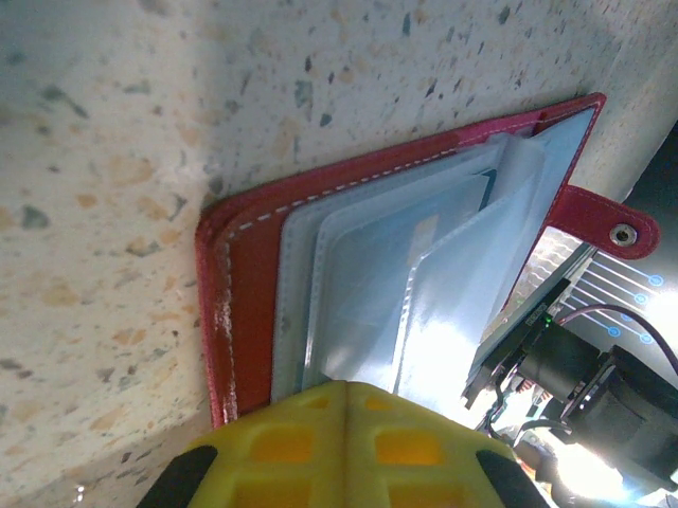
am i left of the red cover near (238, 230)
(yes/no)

no

